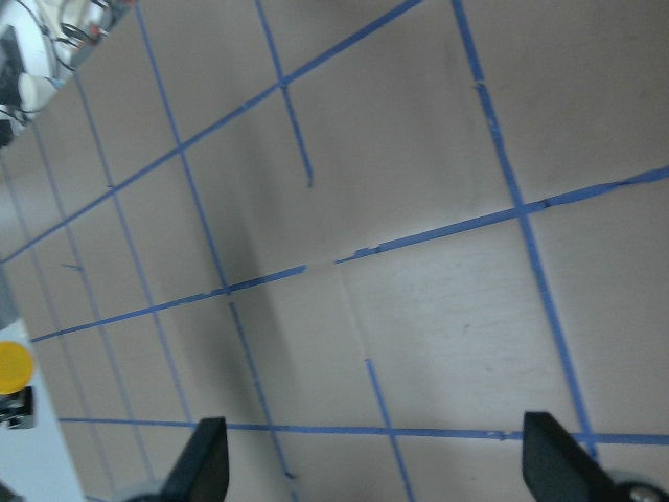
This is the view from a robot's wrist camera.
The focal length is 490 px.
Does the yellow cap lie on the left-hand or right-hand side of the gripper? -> left
